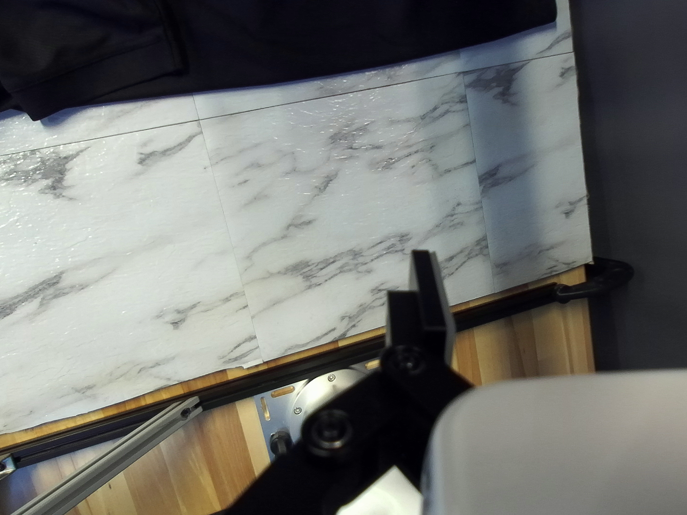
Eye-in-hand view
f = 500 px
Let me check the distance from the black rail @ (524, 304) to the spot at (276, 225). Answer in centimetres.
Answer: ~33.8 cm.
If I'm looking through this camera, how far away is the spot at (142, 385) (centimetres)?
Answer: ~55.7 cm.
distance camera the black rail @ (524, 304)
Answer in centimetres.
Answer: ~65.1 cm.
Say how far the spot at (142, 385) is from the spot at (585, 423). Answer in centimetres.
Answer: ~56.0 cm.
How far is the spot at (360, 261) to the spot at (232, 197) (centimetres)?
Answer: ~16.3 cm.
